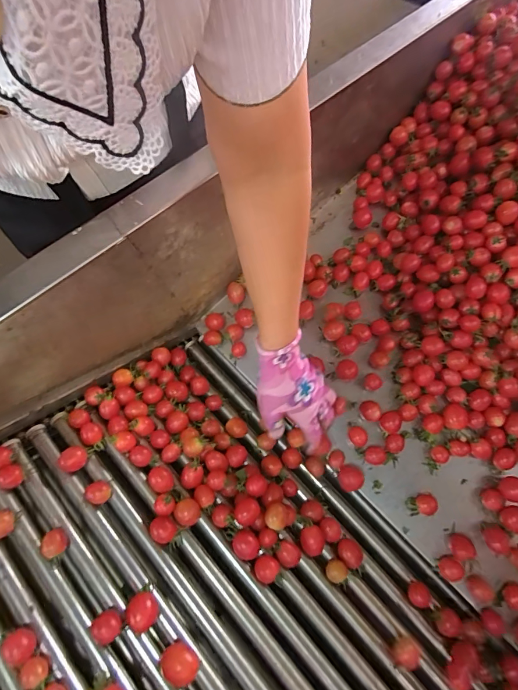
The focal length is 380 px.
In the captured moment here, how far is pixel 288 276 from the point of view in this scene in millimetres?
371

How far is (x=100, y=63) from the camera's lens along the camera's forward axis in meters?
0.189

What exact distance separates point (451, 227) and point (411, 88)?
25.8 cm

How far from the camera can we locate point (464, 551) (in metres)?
0.470

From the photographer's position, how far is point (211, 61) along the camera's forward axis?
23.1 cm

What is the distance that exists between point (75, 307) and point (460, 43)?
27.04 inches

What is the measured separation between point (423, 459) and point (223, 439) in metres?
0.280

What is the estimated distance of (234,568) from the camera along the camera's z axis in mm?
456

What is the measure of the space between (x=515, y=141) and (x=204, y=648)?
76.6 centimetres

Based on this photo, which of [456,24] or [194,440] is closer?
[194,440]

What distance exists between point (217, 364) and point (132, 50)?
1.534 feet

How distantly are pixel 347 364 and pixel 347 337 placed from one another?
0.043m

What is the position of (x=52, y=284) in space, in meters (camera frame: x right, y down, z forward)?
(-0.199, -0.058, 0.367)

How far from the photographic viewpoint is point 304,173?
12.55 inches

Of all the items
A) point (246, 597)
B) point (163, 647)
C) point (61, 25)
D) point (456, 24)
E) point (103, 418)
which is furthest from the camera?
point (456, 24)

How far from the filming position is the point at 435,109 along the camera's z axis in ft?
2.020

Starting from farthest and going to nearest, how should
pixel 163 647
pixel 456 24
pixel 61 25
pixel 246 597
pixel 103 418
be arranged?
pixel 456 24, pixel 103 418, pixel 246 597, pixel 163 647, pixel 61 25

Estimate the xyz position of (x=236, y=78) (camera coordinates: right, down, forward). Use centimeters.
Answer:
(-1.4, -16.6, 23.7)

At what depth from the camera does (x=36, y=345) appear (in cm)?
40.5

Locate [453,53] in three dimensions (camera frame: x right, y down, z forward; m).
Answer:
(0.305, -0.456, 0.596)

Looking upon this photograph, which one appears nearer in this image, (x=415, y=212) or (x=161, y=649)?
(x=161, y=649)

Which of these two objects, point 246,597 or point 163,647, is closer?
point 163,647

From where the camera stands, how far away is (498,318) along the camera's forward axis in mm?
518
